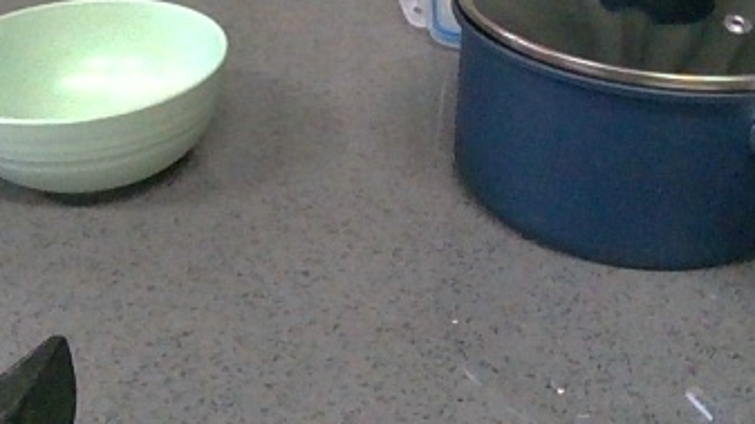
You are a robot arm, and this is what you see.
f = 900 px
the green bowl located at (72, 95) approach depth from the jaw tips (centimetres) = 34.2
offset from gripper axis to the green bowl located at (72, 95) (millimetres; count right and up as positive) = (-153, -133)
